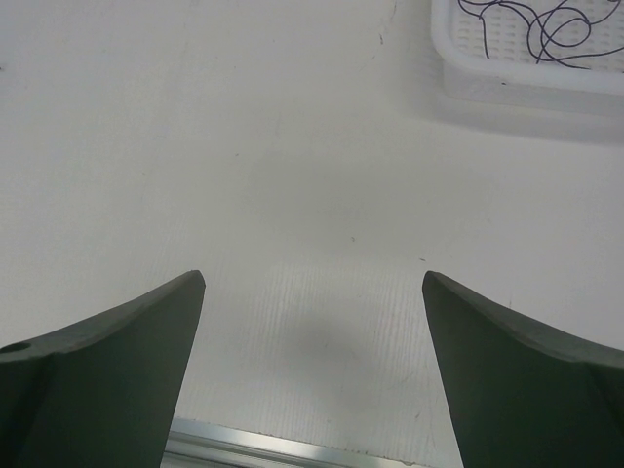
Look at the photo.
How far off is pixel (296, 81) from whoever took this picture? 41.2 cm.
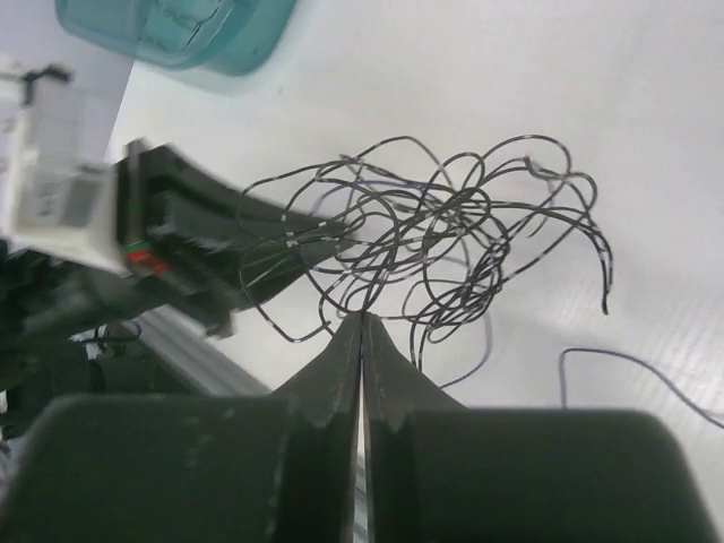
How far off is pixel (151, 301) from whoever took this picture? 24.0 cm.
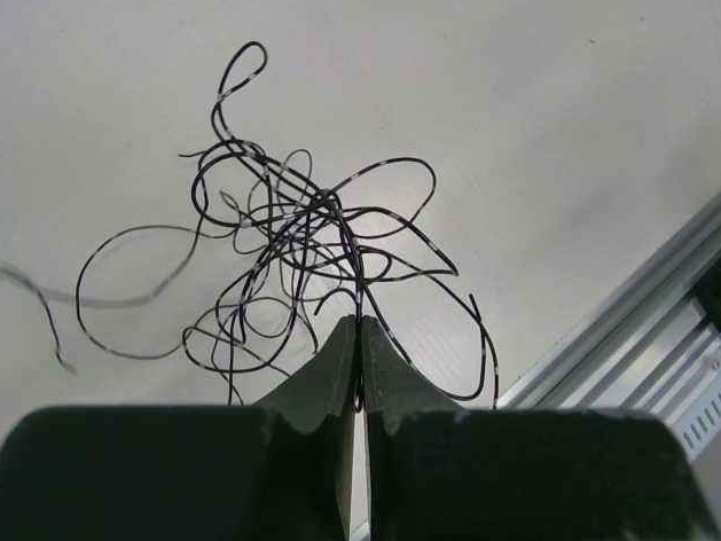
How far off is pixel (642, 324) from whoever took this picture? 39.3 cm.
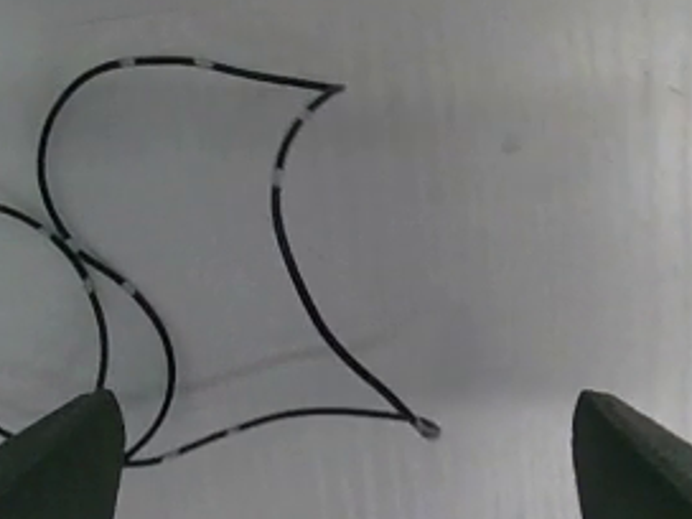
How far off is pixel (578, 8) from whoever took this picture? 16.8 cm.
